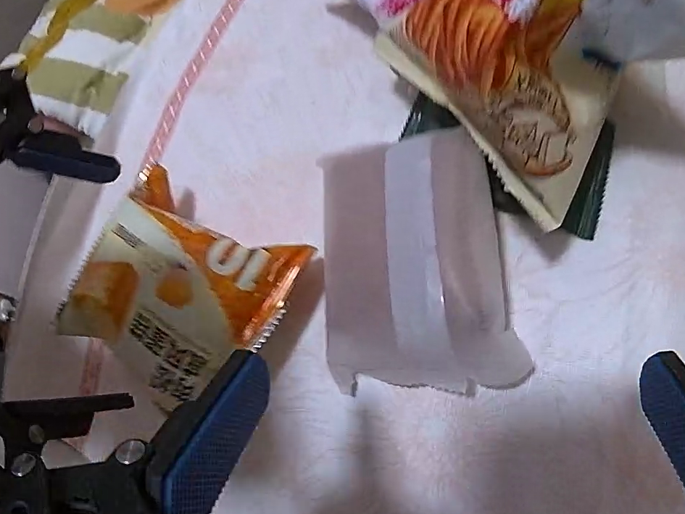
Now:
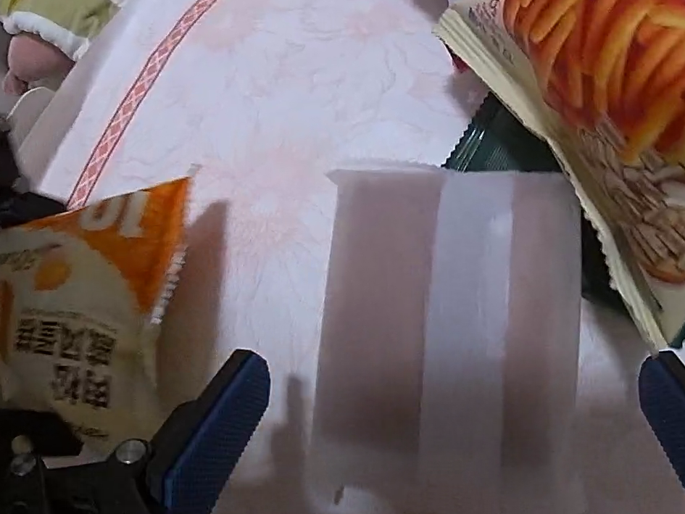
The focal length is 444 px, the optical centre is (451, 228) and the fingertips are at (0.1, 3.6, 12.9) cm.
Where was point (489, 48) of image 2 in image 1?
[408, 55]
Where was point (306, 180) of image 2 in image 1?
[304, 174]
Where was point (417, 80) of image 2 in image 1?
[371, 88]
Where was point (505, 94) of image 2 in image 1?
[422, 84]
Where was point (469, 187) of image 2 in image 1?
[402, 149]
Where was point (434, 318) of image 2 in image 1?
[391, 243]
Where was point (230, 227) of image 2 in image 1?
[254, 219]
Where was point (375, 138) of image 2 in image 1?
[347, 135]
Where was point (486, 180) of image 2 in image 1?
[414, 142]
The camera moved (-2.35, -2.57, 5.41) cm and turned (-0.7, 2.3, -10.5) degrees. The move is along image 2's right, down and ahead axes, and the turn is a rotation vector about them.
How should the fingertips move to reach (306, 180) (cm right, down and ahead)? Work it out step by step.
In image 1: (304, 174)
Lens distortion: too large to triangulate
Depth by eye ~ 15.2 cm
Right of the camera ~ -5.2 cm
Down from the camera ~ -1.7 cm
Offset = (right, down, depth) - fingertips = (-5.2, -1.7, 15.2) - (0.1, 3.6, 12.9) = (-5.3, -5.3, 2.3) cm
Would the fingertips close on that exact spot? no
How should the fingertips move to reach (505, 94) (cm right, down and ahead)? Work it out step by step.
In image 1: (422, 84)
Lens distortion: small
Corrected for the turn = (422, 84) rotated by (0.7, -2.3, 10.5) degrees = (431, 73)
Parallax in x = 431 - 505 = -74 px
Pixels from centre = 431 - 451 = -20 px
Depth = (focal length * move right - pixels from centre * move ahead) / parallax = (444 * (-2.35) - (-20) * 5.41) / (-74) = (-1043.4 - (-108.2)) / (-74) = -935.2 / (-74) = 12.6 cm
Right of the camera ~ 1.6 cm
Down from the camera ~ -4.0 cm
Offset = (right, down, depth) - fingertips = (1.6, -4.0, 12.6) - (0.1, 3.6, 12.9) = (1.5, -7.6, -0.3) cm
Would the fingertips close on that exact spot? no
